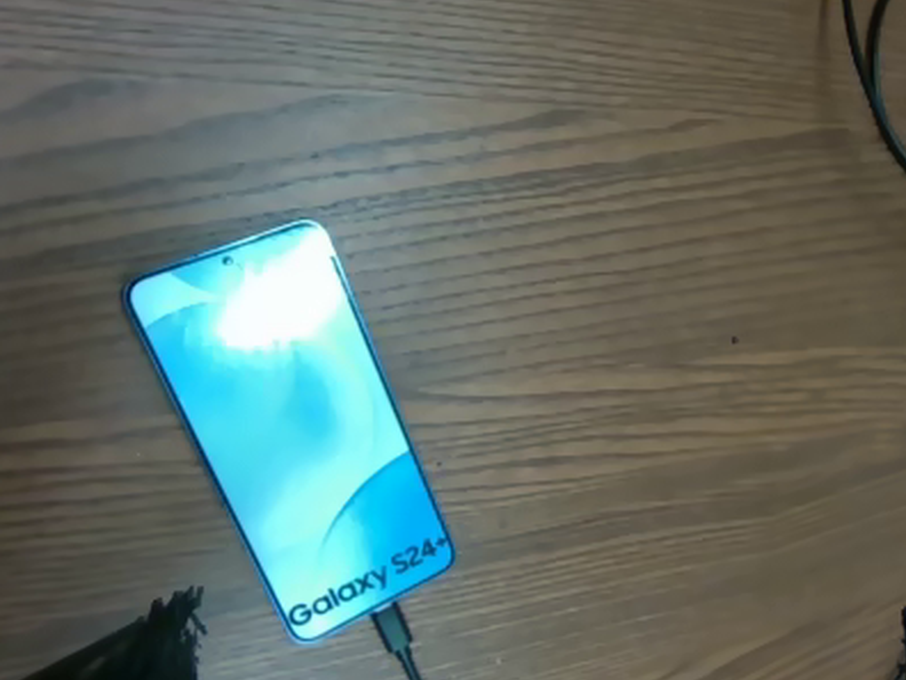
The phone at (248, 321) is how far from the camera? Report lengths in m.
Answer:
0.279 m.
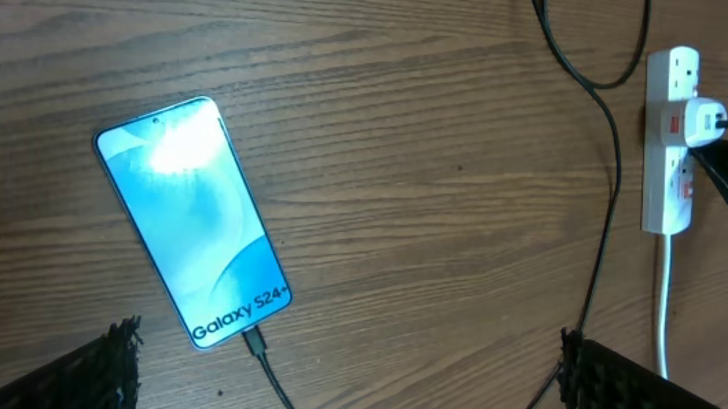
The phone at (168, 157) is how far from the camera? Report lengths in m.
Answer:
0.279 m.
